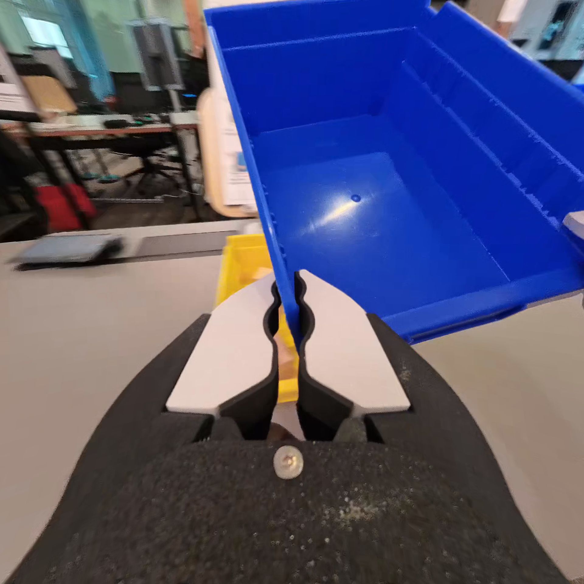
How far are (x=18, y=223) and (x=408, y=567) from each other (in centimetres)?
136.3

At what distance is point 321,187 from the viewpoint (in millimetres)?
255

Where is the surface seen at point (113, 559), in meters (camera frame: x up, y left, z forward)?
(-0.041, 0.028, 0.038)

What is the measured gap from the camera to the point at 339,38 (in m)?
0.237

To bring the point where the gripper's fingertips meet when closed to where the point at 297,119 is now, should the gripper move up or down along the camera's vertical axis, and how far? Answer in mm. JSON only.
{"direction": "up", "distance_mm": 194}

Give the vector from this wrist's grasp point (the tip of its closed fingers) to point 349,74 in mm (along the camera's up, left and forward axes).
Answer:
(224, -63, 119)

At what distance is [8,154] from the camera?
98.5cm

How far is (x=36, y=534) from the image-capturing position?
0.801ft

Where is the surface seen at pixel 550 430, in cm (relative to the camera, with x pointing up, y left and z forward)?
(-17.5, -32.8, 31.1)

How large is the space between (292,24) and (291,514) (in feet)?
1.097

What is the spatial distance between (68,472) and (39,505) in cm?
3.1

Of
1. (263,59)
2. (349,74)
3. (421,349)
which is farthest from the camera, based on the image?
(421,349)

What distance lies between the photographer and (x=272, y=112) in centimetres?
27.7

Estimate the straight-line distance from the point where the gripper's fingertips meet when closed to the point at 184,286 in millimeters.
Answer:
437

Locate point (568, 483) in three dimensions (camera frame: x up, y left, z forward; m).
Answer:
(-0.212, -0.306, 0.271)

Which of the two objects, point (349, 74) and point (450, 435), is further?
point (349, 74)

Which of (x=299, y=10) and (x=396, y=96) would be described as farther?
(x=396, y=96)

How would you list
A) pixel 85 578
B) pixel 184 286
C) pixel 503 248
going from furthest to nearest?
pixel 184 286 > pixel 503 248 > pixel 85 578

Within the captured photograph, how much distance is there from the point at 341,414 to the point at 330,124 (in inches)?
13.03

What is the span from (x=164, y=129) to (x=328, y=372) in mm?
2428

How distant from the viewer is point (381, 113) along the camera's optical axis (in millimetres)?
301

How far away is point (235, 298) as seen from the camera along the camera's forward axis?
10.4 cm

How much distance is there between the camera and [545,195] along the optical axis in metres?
0.174

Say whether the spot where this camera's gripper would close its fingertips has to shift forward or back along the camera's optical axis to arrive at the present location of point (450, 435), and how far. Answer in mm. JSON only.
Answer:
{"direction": "back", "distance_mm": 86}

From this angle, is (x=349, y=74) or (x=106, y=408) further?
(x=106, y=408)

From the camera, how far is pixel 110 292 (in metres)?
0.504

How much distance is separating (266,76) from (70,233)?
2.420ft
